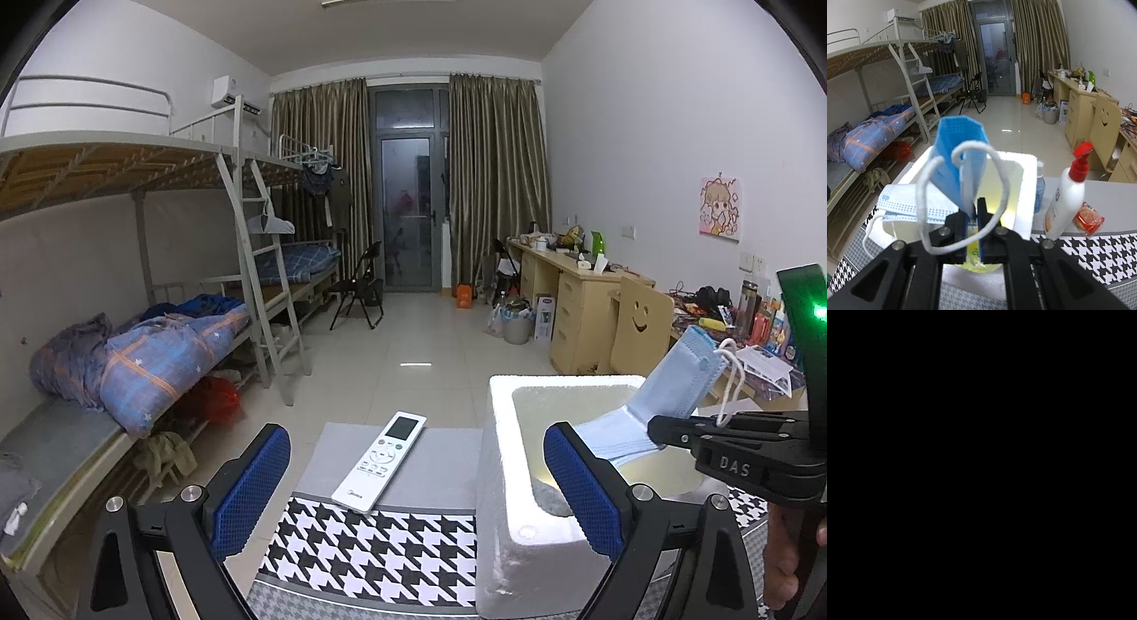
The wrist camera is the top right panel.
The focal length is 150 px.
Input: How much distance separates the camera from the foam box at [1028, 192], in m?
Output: Looks like 0.154 m.
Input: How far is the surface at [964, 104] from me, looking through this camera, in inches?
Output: I'd estimate 125.5 in.
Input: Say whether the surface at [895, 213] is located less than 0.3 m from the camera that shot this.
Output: yep
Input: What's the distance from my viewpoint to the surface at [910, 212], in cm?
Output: Approximately 11.5 cm.
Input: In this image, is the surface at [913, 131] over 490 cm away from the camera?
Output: nope
